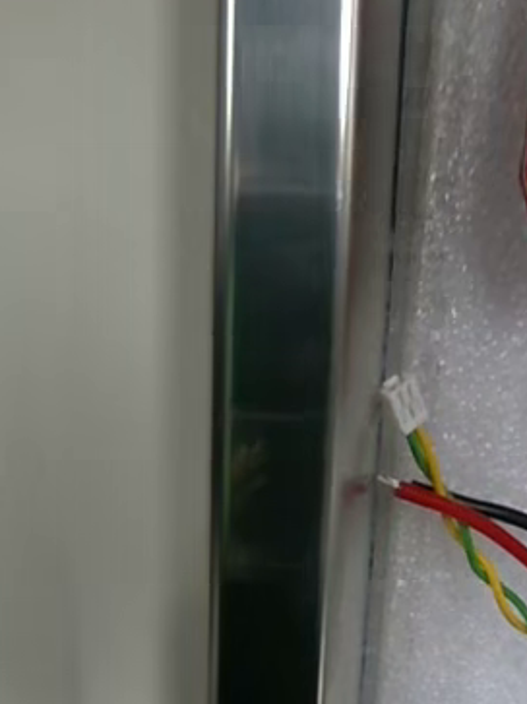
Prompt: How much distance separates the camera from point (328, 493)? In metres, please. Answer in JSON.
Response: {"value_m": 0.071}

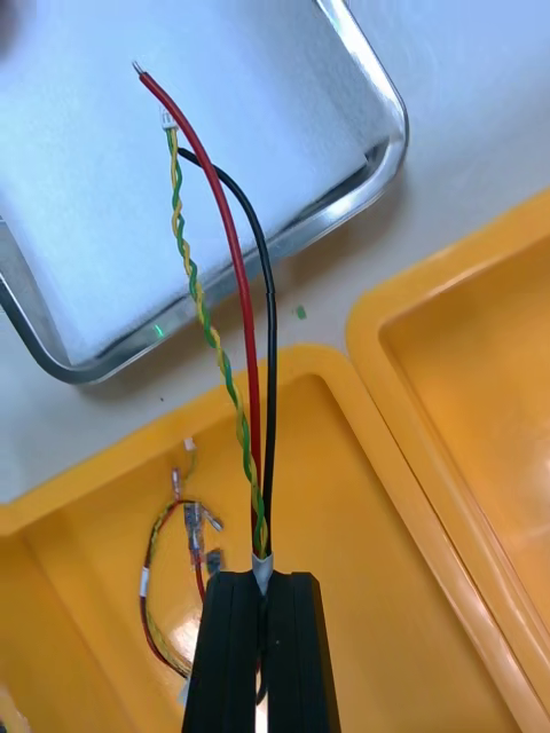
Prompt: How much distance separates the camera from point (217, 515)? In metres, please. Answer in JSON.
Response: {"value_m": 0.306}

